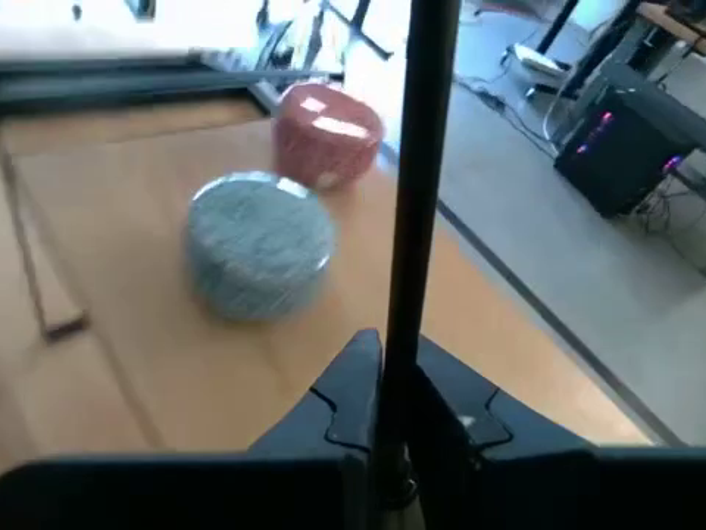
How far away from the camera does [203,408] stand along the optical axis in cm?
17.4

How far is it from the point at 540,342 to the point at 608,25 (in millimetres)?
3194

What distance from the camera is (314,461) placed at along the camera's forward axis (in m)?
0.034

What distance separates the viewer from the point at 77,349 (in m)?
0.319

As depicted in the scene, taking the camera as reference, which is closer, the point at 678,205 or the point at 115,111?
the point at 115,111

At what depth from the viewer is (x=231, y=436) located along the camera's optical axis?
0.171 meters

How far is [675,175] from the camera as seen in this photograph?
2526 millimetres

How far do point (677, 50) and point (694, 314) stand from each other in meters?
1.549

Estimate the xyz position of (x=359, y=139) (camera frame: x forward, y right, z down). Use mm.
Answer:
(259, 4, -69)

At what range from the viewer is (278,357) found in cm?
19.8

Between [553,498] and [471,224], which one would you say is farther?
[471,224]

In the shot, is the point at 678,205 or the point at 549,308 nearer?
the point at 549,308

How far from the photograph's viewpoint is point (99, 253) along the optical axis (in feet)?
0.658

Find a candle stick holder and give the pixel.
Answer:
(414,192)

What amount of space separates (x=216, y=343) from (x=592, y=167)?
2756 mm

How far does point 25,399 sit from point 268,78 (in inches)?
17.94

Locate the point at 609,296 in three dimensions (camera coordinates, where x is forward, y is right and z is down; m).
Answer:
(2.080, 1.124, 0.139)

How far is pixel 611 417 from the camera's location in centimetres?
24.5
